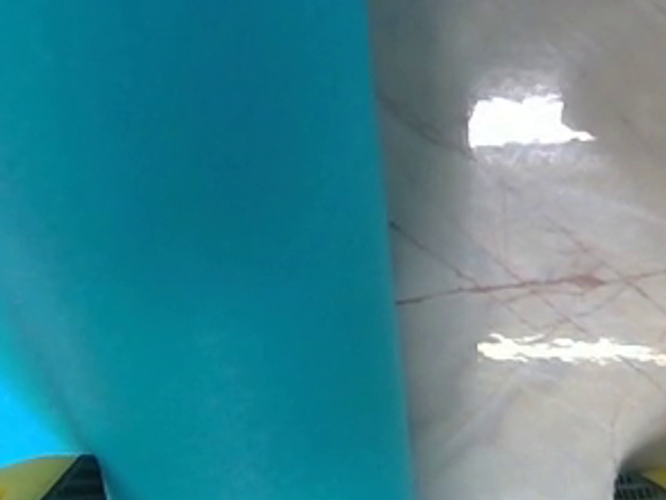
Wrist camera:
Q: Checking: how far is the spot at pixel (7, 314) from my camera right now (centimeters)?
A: 10.0
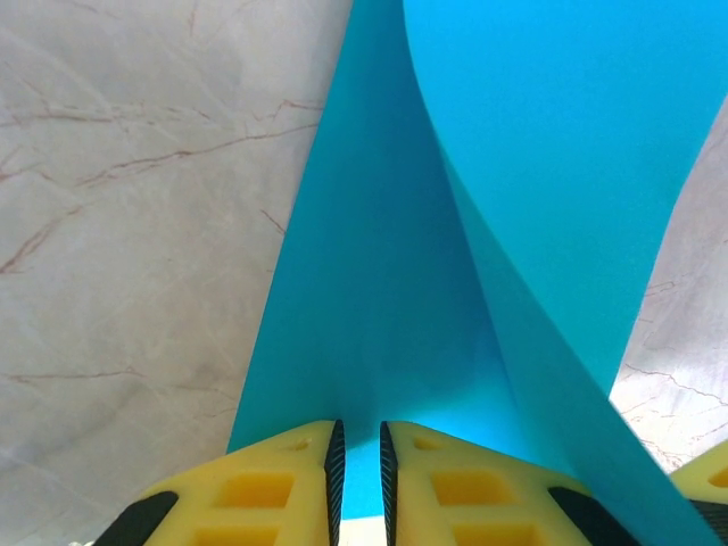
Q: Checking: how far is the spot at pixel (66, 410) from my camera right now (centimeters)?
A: 6.8
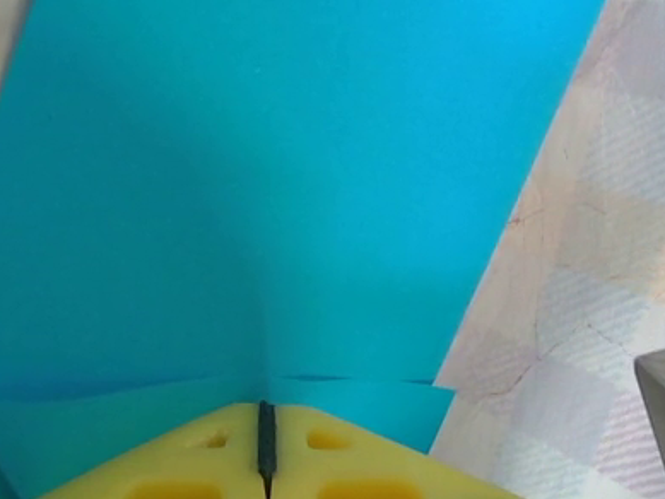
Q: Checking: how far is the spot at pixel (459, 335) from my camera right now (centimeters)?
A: 14.4
